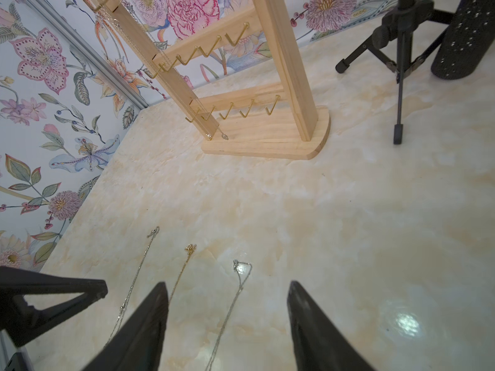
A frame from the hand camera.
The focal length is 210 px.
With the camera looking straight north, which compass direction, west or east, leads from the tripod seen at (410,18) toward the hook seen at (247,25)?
west

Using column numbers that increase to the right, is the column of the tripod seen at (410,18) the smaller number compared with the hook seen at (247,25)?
no

